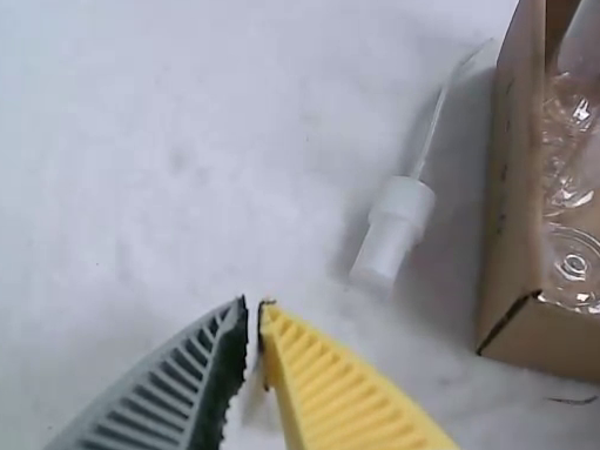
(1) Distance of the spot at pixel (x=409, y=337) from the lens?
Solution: In this image, the depth of the spot at pixel (x=409, y=337) is roughly 18.7 centimeters.
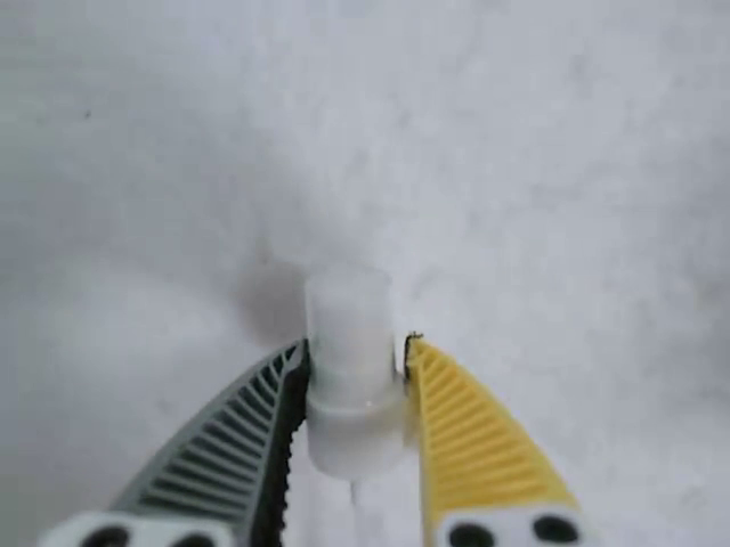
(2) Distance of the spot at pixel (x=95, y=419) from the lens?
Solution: In this image, the depth of the spot at pixel (x=95, y=419) is roughly 15.6 centimeters.
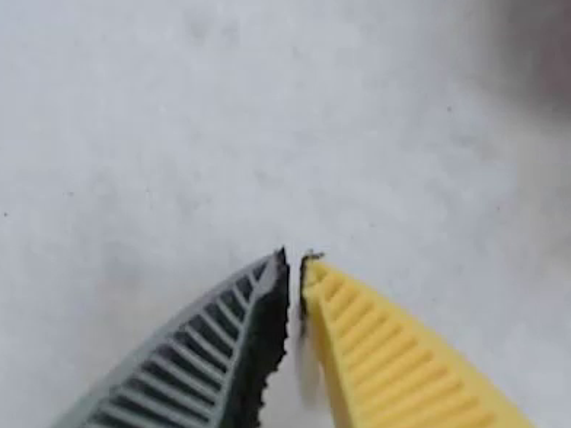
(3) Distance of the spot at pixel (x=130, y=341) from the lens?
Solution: In this image, the depth of the spot at pixel (x=130, y=341) is roughly 20.1 centimeters.
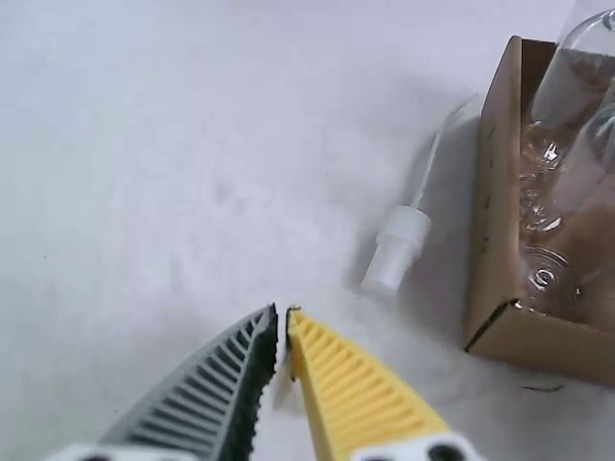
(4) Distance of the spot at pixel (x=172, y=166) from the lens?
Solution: In this image, the depth of the spot at pixel (x=172, y=166) is roughly 24.3 centimeters.
